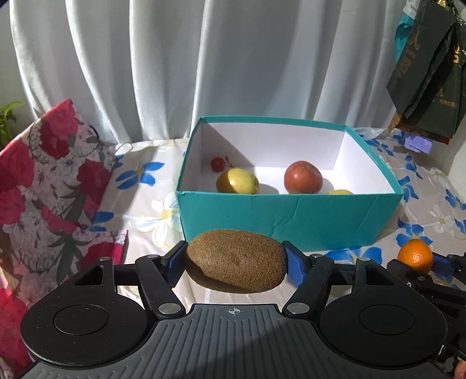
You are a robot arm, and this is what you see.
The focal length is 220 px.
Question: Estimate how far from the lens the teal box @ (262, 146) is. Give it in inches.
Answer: It's about 16 in away.

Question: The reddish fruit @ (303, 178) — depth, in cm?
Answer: I'd estimate 34 cm.

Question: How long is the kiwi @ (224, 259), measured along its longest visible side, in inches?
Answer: 2 in.

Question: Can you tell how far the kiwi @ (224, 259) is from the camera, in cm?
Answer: That's 12 cm.

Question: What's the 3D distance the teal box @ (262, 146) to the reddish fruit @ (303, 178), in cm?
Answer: It comes to 11 cm.

